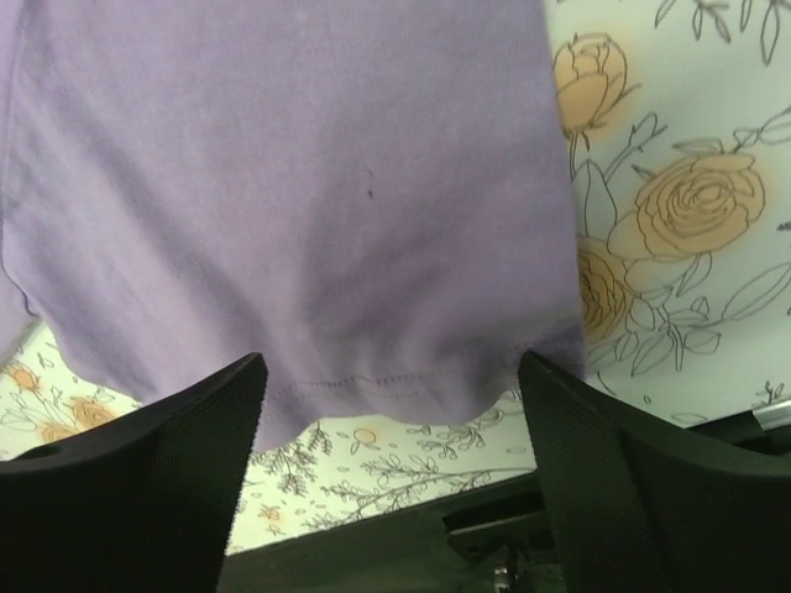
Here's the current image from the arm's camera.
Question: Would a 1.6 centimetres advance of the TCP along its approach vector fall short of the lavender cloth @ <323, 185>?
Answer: yes

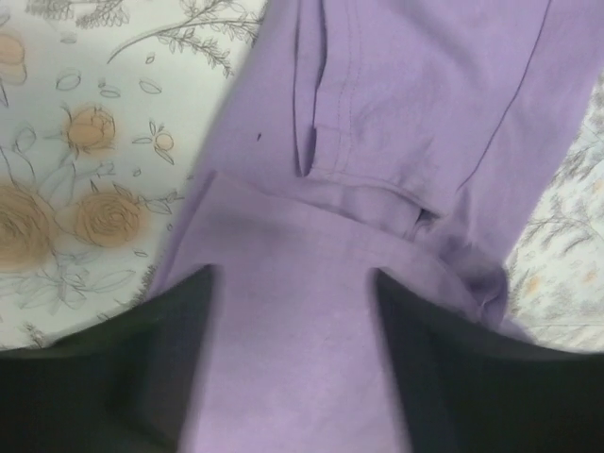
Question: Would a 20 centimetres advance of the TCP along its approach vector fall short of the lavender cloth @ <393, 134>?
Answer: no

